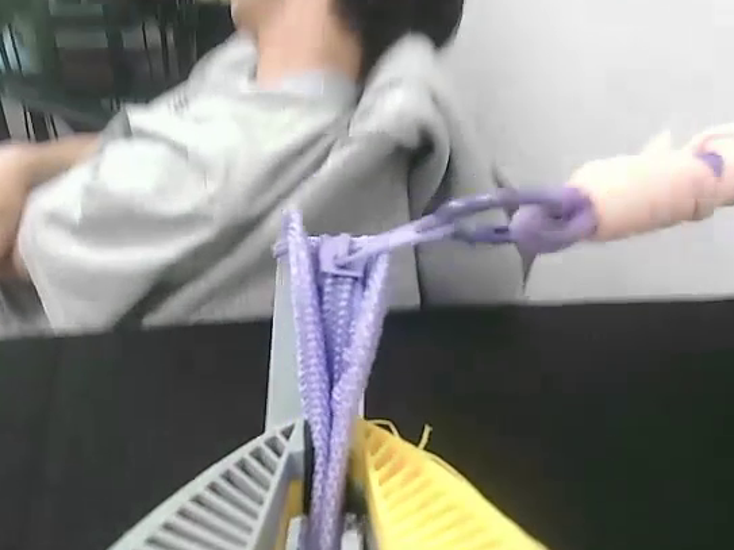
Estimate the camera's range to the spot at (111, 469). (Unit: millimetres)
376 millimetres
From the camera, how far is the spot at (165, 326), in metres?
0.469 metres
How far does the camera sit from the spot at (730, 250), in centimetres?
81.5 centimetres
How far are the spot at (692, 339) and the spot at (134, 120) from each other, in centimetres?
51.8 centimetres
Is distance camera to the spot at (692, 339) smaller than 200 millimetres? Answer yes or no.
no
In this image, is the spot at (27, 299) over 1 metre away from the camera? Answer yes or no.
no
